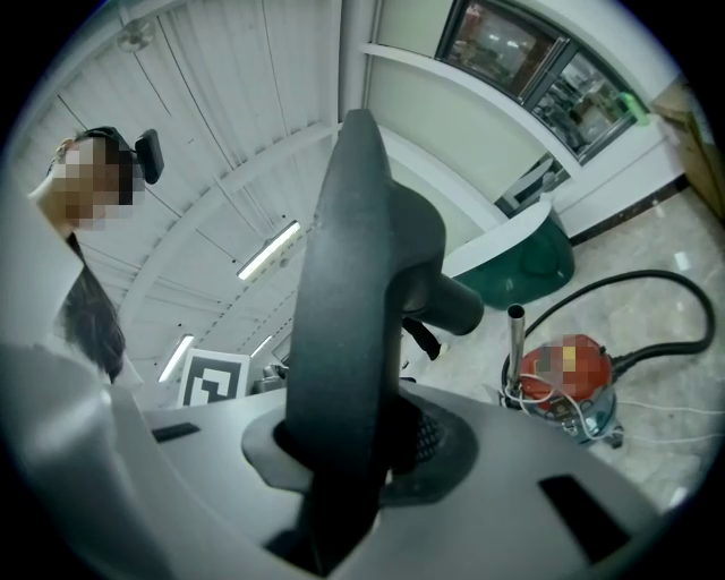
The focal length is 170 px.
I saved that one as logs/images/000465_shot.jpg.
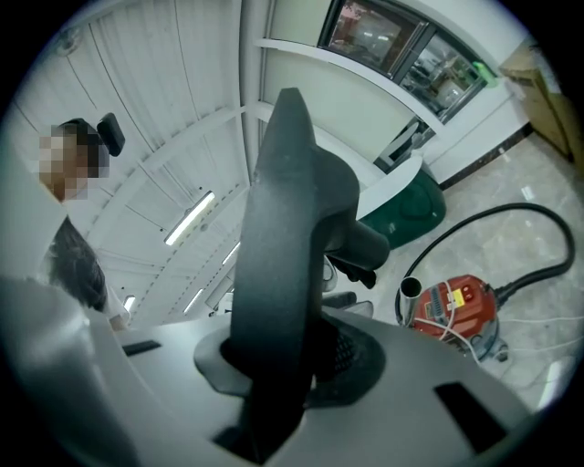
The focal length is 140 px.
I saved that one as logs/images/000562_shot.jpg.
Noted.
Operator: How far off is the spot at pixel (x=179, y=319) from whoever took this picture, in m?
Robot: 3.83 meters
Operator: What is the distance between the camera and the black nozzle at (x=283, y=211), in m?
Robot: 0.06 meters
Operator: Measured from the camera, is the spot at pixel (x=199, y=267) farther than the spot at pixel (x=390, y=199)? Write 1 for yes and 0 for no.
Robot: 1
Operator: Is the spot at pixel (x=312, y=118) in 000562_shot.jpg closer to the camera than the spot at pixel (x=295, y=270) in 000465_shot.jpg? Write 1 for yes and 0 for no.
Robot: 1
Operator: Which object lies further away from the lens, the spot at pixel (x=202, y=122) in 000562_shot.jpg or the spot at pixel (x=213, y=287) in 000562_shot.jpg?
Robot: The spot at pixel (x=213, y=287) in 000562_shot.jpg
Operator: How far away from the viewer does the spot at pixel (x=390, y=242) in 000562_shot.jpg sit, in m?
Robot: 1.22 meters
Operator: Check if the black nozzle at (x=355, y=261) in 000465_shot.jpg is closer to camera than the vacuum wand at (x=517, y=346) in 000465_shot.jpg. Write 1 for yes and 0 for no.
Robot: 1
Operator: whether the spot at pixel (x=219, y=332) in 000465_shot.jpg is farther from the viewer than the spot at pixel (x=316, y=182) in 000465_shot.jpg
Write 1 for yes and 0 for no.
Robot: 1
